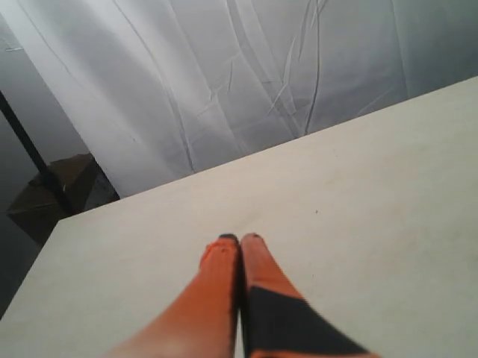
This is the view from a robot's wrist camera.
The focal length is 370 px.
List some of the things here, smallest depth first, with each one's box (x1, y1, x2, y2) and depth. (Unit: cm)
1. white plastic curtain: [0, 0, 478, 196], 79.1 cm
2. black metal pole: [0, 91, 75, 215], 83.8 cm
3. brown cardboard box: [7, 154, 100, 246], 86.7 cm

